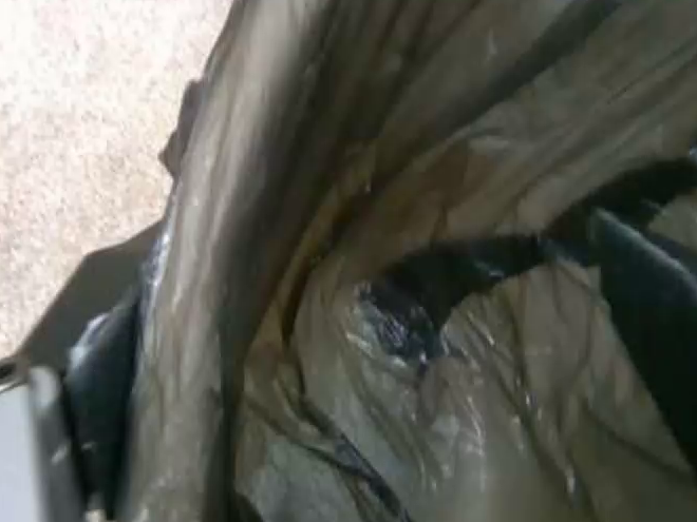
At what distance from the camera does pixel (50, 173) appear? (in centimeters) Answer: 30.9cm
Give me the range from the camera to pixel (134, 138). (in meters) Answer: 0.332m
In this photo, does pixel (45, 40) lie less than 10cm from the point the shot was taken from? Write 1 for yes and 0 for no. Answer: 0
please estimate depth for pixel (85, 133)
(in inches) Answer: 12.6in
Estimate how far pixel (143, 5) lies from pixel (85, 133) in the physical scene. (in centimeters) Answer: 8.5cm
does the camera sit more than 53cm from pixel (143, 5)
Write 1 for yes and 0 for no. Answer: 0
